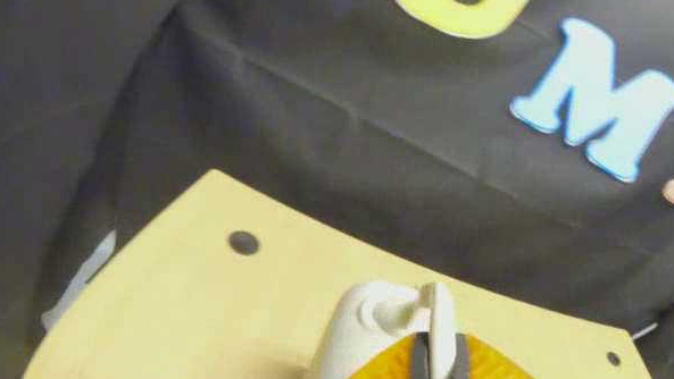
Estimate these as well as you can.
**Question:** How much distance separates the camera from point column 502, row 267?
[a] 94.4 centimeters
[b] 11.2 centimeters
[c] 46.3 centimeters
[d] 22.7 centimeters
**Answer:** [a]

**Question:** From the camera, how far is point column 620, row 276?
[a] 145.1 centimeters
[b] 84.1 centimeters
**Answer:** [b]

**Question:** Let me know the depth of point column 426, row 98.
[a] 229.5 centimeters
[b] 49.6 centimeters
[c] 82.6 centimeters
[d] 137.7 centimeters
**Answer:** [c]

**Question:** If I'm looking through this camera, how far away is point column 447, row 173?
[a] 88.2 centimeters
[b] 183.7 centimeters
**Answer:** [a]

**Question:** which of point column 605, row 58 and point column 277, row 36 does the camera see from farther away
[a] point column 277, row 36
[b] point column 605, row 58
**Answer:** [a]

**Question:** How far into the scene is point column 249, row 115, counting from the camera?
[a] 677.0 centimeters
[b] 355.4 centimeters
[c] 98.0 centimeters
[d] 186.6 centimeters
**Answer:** [c]

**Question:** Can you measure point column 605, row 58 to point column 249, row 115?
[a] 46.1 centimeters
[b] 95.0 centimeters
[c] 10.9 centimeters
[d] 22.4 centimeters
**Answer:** [b]

